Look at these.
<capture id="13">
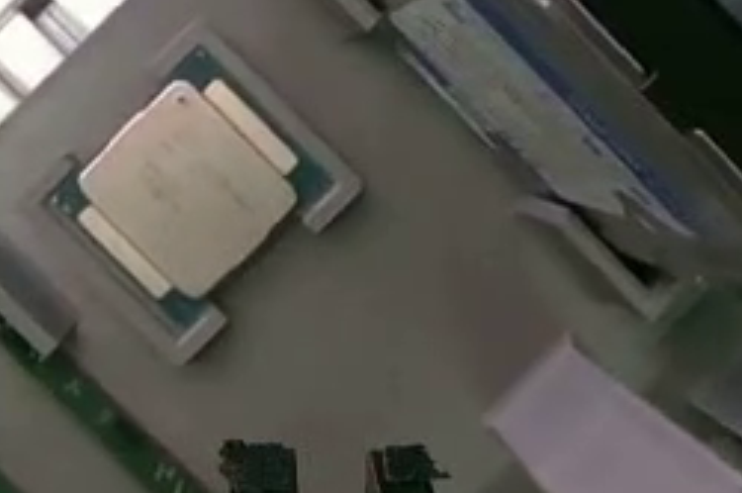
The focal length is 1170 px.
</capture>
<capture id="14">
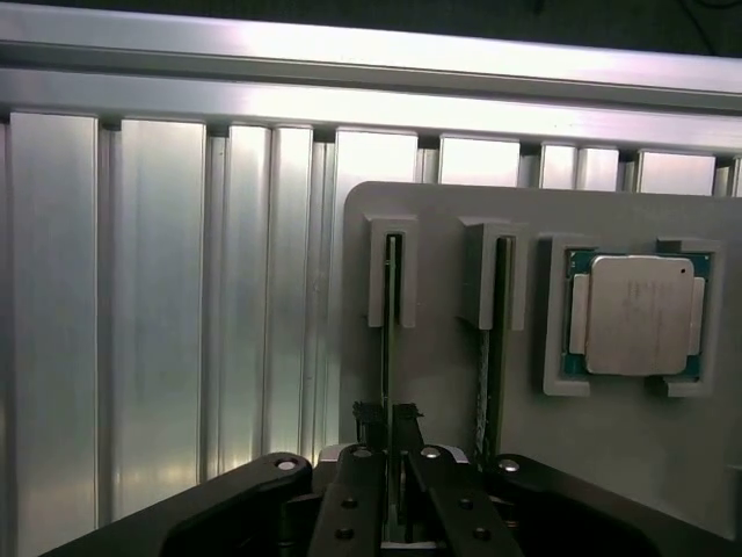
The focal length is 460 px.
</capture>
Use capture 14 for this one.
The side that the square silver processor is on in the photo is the right.
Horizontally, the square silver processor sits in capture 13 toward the left.
